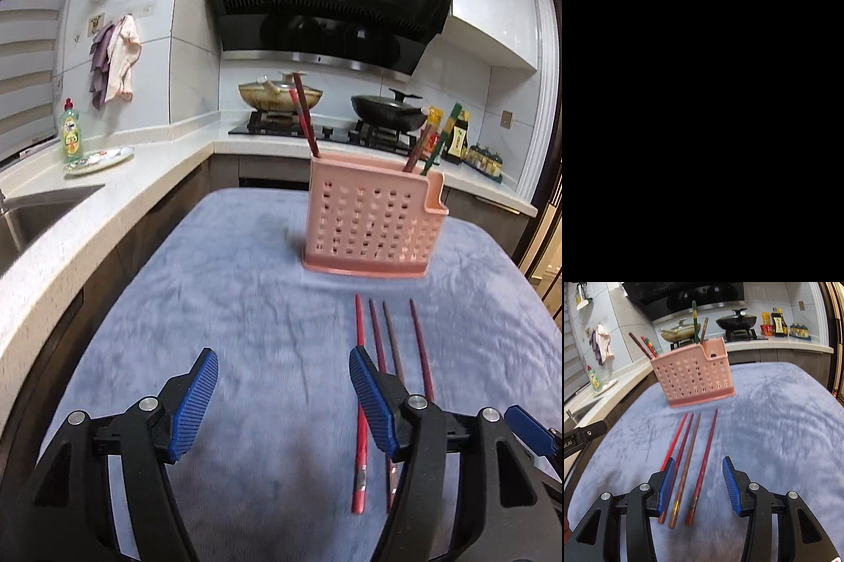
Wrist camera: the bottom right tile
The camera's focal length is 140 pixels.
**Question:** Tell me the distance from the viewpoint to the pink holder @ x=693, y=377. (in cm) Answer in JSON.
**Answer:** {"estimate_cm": 30.8}

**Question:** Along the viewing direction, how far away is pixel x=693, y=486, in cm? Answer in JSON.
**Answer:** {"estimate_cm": 17.6}

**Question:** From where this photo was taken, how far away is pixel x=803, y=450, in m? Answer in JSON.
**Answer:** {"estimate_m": 0.165}

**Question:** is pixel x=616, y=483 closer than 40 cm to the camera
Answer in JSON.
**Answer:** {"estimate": true}

